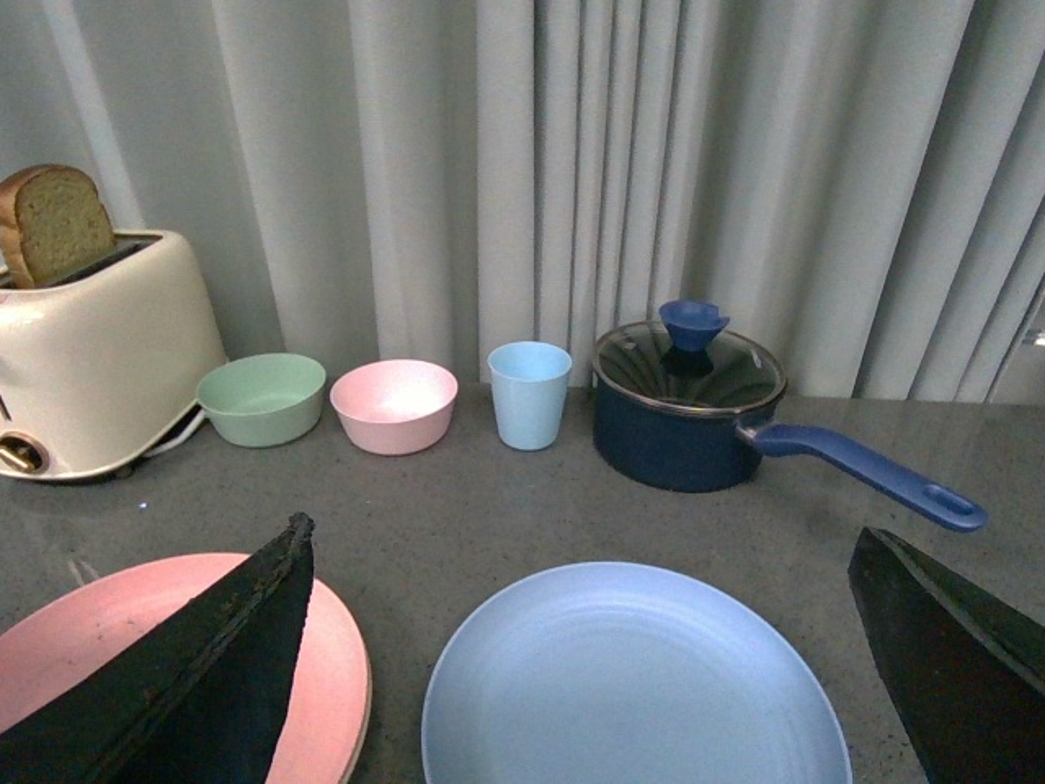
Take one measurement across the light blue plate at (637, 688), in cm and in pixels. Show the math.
True size ~ 21.7 cm
Edges: (433, 672), (812, 672)
Apparent size = 812 - 433 = 379 px
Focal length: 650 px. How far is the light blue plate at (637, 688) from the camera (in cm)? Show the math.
Distance from the camera = focal length * true size / apparent size = 650 * 21.7 / 379 = 37.2 cm
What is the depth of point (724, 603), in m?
0.420
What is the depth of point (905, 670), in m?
0.088
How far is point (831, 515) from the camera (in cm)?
53.0
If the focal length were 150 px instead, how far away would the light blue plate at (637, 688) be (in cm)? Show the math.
Distance from the camera = focal length * true size / apparent size = 150 * 21.7 / 379 = 8.6 cm
